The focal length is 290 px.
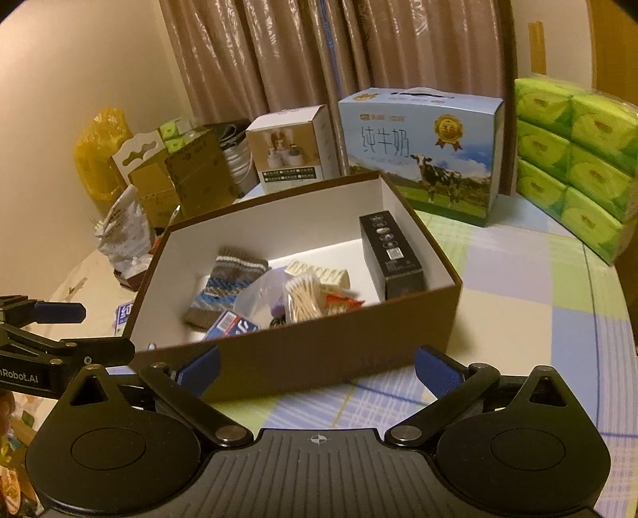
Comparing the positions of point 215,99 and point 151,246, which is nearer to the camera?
point 151,246

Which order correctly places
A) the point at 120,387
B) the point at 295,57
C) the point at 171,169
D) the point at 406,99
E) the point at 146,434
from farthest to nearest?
the point at 295,57, the point at 171,169, the point at 406,99, the point at 120,387, the point at 146,434

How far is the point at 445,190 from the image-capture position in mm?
453

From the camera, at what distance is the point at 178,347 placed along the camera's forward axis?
0.788ft

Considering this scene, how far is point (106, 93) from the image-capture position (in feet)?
3.731

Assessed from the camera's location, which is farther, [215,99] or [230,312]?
[215,99]

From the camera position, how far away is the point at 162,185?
1059 mm

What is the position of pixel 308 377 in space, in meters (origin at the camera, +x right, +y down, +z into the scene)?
(-0.010, 0.106, 0.295)

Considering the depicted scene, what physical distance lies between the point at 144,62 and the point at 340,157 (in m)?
1.698

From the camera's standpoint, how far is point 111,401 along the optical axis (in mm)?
58

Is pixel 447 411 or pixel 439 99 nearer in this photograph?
pixel 447 411

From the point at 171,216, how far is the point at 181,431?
4.193 ft

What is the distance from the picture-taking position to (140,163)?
1.239 metres

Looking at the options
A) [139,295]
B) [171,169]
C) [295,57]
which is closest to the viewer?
[139,295]

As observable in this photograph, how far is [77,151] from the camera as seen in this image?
3.419 ft

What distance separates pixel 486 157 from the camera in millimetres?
365

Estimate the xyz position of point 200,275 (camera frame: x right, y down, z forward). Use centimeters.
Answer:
(-20.3, -0.1, 49.3)

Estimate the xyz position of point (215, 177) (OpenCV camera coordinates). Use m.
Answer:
(-0.486, -0.465, 1.306)

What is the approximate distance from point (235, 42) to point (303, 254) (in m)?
1.424

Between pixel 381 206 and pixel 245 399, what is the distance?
0.337 metres

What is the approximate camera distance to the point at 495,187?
0.438 meters

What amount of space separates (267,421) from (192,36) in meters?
1.997

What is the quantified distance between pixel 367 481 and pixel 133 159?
1.611m
